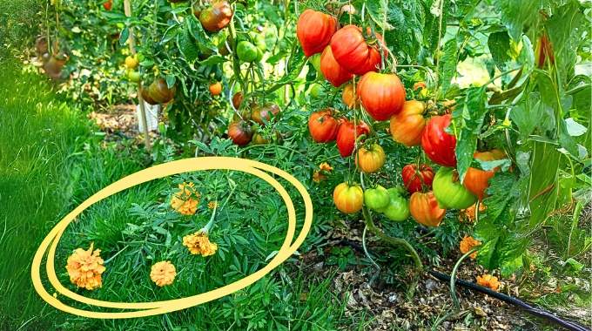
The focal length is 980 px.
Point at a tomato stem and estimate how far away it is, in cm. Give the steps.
Pixel: (393, 243)
Edges: (359, 172), (418, 281)
Size in the image = sqrt((418 - 359)**2 + (281 - 172)**2) = 124 px
Actual size ~ 23.6 cm
Distance from the camera = focal length * actual size / size in the image = 980 * 23.6 / 124 = 186.5 cm
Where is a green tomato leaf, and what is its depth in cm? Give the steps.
Pixel: (468, 126)
Edges: (460, 180), (475, 87)
Size in the image = sqrt((475 - 460)**2 + (180 - 87)**2) = 94 px
Actual size ~ 12.9 cm
Distance from the camera = focal length * actual size / size in the image = 980 * 12.9 / 94 = 134.5 cm
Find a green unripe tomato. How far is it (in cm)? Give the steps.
Pixel: (451, 190)
Edges: (436, 172), (467, 207)
Size in the image = sqrt((467 - 436)**2 + (207 - 172)**2) = 47 px
Actual size ~ 7.0 cm
Distance from the camera = focal length * actual size / size in the image = 980 * 7.0 / 47 = 146.0 cm
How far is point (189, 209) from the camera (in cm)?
183.1
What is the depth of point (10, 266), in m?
1.819
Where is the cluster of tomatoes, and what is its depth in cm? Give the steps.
Pixel: (403, 128)
Edges: (304, 11), (445, 212)
Size in the image = sqrt((445 - 304)**2 + (212 - 11)**2) = 246 px
Actual size ~ 37.9 cm
Distance from the camera = focal length * actual size / size in the image = 980 * 37.9 / 246 = 151.0 cm
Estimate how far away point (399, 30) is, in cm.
158.7
